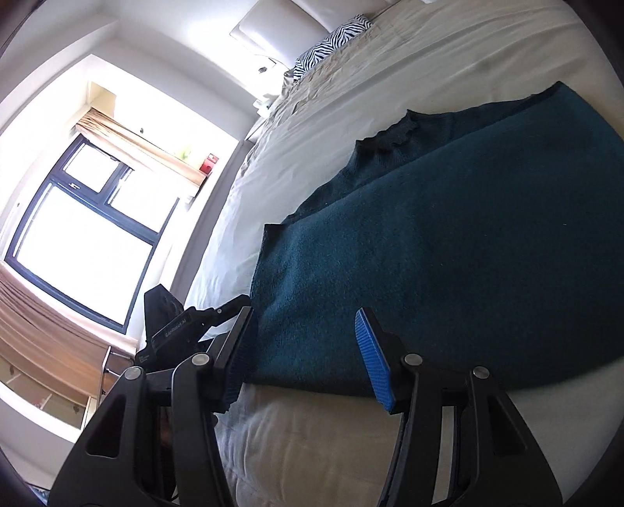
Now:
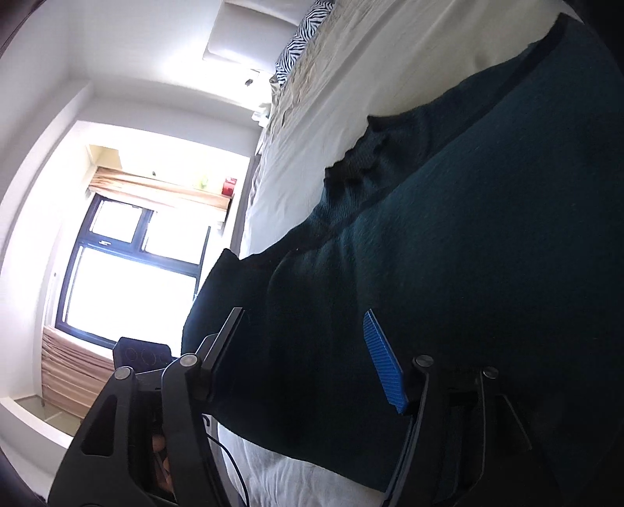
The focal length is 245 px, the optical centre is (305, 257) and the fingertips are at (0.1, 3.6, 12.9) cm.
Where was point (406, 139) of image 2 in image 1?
[433, 130]
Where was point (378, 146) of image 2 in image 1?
[410, 131]
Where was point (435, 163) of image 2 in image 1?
[452, 147]
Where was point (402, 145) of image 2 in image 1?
[430, 133]
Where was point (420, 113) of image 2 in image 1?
[448, 116]
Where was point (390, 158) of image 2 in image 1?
[419, 140]
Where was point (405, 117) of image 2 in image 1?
[435, 116]
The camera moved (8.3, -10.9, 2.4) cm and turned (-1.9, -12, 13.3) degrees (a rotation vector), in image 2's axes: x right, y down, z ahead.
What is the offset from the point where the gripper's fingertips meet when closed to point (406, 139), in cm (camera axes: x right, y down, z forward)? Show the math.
In image 1: (433, 130)
Lens distortion: too large to triangulate
Depth ≈ 18.8 cm
Right of the camera ≈ 9.1 cm
Down from the camera ≈ -10.6 cm
Offset = (right, down, depth) - fingertips = (9.1, -10.6, 18.8) - (0.1, 3.6, 12.9) = (9.0, -14.2, 5.9) cm
Between the fingers? no
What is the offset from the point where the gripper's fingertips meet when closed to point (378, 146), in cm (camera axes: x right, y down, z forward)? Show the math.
In image 1: (410, 131)
Lens distortion: too large to triangulate
Depth ≈ 21.6 cm
Right of the camera ≈ 7.2 cm
Down from the camera ≈ -11.0 cm
Offset = (right, down, depth) - fingertips = (7.2, -11.0, 21.6) - (0.1, 3.6, 12.9) = (7.1, -14.6, 8.7) cm
Between the fingers? no
